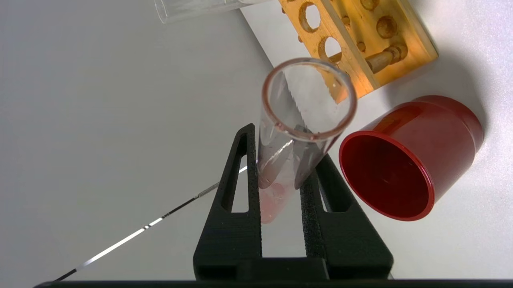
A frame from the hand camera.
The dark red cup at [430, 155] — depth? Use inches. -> 7.0 inches
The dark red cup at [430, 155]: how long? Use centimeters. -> 11.4 centimeters
